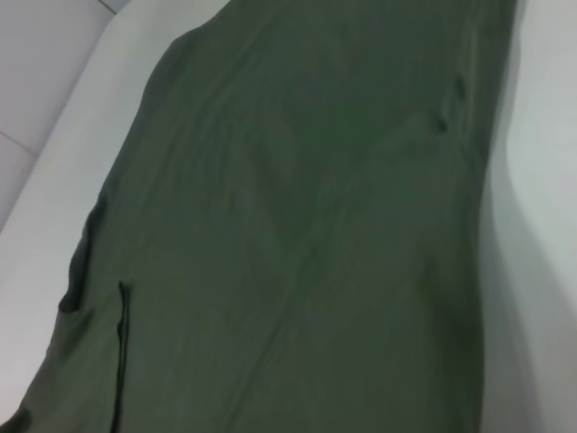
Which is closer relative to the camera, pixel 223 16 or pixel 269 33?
pixel 269 33

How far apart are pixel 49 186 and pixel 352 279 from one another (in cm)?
75.8

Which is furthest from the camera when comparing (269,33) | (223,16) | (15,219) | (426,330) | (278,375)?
(15,219)

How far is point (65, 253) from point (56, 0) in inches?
28.95

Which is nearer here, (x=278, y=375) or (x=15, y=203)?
(x=278, y=375)

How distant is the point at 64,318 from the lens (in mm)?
608

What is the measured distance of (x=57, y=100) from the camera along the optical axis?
124.0 cm

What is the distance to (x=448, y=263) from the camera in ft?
1.019

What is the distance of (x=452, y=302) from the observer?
0.981 feet

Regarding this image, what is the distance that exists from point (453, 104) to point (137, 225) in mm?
346

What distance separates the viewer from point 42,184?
1.025m

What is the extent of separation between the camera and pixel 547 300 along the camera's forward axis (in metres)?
0.275

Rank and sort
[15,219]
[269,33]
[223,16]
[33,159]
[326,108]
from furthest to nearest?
[33,159] > [15,219] > [223,16] > [269,33] > [326,108]

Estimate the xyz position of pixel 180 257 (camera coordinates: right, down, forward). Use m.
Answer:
(-0.084, 0.032, 0.504)

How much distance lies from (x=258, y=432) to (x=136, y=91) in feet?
2.194

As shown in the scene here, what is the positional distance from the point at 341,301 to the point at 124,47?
0.905 metres

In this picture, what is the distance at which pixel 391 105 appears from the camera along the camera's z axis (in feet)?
1.364

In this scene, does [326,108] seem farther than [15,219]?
No

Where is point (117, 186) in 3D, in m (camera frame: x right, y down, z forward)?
(-0.192, -0.034, 0.729)

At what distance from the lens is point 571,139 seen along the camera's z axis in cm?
30.8

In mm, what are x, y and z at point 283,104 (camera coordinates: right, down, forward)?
(-4, -91, 525)

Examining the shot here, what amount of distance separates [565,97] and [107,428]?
1.152 ft

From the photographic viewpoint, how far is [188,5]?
3.088 feet
